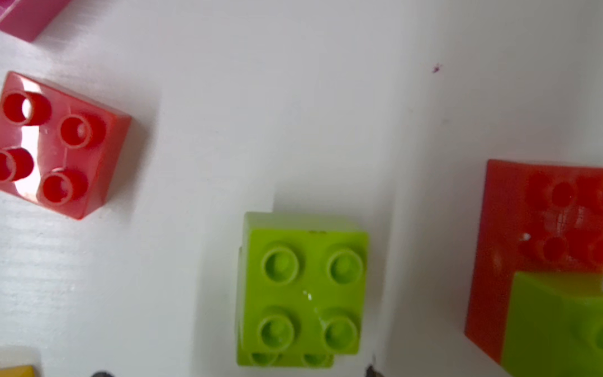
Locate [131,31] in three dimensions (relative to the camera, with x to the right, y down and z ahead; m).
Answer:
(-0.054, -0.046, 0.111)

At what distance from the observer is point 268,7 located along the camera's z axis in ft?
0.395

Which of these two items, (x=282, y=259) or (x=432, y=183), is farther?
(x=432, y=183)

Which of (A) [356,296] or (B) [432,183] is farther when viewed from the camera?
(B) [432,183]

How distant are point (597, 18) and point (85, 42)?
17.2 cm

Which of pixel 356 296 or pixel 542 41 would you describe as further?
pixel 542 41

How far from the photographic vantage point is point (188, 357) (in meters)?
0.132

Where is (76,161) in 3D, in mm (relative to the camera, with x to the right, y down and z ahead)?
(-66, -7, 100)

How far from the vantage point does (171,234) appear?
0.405 ft

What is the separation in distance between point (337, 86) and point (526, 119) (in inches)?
2.71

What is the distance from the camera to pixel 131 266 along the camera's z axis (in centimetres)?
12.2

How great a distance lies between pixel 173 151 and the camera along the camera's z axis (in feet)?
0.392

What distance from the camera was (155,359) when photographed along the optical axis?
129 millimetres

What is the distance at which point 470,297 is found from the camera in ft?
0.507

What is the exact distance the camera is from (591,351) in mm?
119

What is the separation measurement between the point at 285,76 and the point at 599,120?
0.114m

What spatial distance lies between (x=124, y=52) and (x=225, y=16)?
0.034m

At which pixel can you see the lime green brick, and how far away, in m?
(303, 287), 0.107 m
